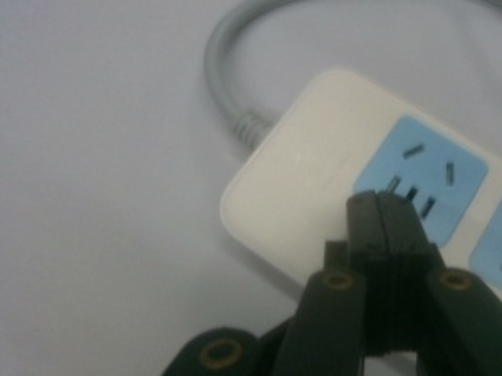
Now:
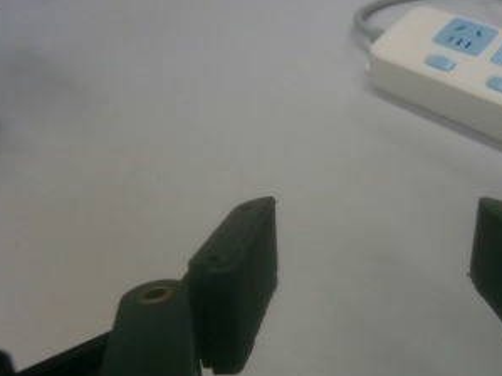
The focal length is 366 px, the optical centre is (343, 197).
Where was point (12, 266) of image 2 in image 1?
out of view
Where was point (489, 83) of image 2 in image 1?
hidden
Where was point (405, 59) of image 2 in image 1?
[294, 251]
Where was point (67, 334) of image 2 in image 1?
out of view
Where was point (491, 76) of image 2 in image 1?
hidden
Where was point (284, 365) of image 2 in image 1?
out of view
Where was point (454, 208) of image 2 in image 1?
out of view
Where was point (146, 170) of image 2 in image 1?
out of view
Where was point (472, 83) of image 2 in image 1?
hidden
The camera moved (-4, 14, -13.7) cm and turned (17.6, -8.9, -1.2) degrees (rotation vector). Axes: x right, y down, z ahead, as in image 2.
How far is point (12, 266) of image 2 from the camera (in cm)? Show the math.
Match in image 1: out of view, so can't triangulate
Depth by eye ≈ 21.1 cm
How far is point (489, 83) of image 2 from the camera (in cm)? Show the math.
Match in image 1: hidden, so can't triangulate
Depth by eye ≈ 21.9 cm
